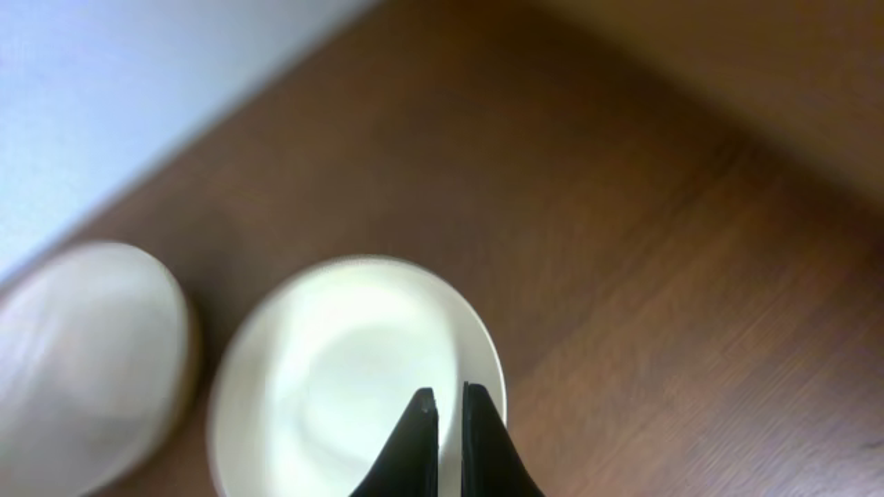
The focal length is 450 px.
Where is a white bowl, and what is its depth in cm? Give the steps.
Pixel: (366, 332)
Endpoints: (217, 376), (502, 376)
Size in pixels = 502 - 217 = 285 px
Actual size ~ 20.0 cm
Distance = focal length * actual size / size in pixels = 450 * 20.0 / 285 = 31.6 cm
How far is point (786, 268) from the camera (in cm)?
30.9
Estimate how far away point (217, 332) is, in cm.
37.8
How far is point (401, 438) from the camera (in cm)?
7.2
